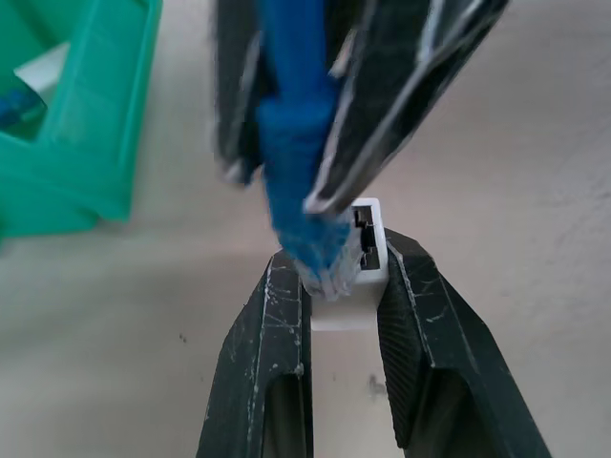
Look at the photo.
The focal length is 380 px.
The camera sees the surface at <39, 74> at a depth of 18cm.
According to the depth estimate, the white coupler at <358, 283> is 8cm from the camera.
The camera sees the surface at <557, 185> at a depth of 13cm.
